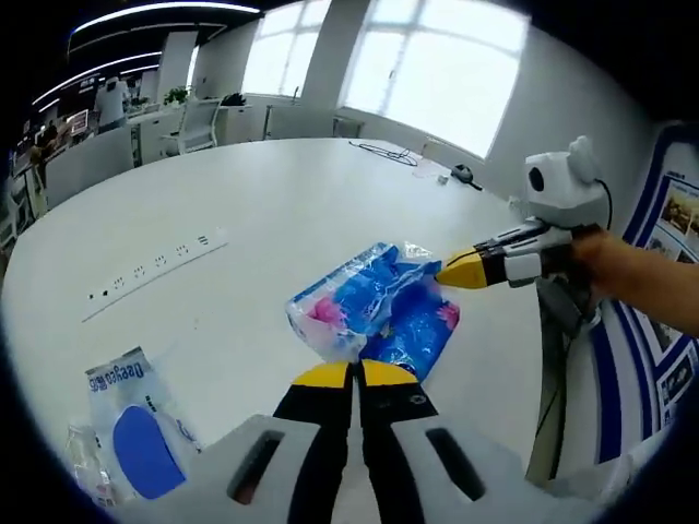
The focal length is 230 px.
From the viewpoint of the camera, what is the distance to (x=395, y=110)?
6.490 ft

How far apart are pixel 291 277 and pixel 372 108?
2.436 meters

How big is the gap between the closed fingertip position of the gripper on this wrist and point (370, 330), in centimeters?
2.0

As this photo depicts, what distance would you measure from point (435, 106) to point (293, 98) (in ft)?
6.144

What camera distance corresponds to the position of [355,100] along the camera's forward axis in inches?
84.30

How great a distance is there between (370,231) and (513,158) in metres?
1.907

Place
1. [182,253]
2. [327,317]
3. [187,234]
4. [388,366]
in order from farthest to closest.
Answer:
[187,234] > [182,253] > [327,317] > [388,366]

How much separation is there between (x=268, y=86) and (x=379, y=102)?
6.699ft

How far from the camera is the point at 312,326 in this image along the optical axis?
0.447 ft

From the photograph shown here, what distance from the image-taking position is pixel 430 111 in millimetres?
1804

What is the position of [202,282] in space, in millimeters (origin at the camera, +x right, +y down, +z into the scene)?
(-209, 31, 262)

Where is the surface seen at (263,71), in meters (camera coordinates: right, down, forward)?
(-1.502, -3.059, 2.573)

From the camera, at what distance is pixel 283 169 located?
0.635 metres

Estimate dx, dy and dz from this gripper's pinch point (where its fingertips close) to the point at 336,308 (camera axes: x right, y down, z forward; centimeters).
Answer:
(-1.0, -1.8, 2.7)

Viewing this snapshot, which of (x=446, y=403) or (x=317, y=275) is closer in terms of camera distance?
(x=446, y=403)

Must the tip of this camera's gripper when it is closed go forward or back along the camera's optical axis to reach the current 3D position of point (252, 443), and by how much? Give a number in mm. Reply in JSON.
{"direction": "back", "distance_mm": 79}

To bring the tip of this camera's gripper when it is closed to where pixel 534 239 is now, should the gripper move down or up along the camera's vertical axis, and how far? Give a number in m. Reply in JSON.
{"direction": "up", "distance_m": 0.067}

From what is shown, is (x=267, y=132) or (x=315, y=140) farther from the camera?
(x=267, y=132)

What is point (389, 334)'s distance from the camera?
0.500 ft

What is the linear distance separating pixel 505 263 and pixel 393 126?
2.317 metres

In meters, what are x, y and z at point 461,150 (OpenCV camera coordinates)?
(0.967, -1.005, 1.784)

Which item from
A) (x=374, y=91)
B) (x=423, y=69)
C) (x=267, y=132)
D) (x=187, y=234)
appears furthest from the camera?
(x=267, y=132)

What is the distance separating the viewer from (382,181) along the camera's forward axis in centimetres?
76.2

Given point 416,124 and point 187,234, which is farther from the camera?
point 416,124

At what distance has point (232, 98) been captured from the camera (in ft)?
7.321

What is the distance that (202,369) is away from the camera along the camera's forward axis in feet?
0.586

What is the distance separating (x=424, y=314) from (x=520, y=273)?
0.286 feet
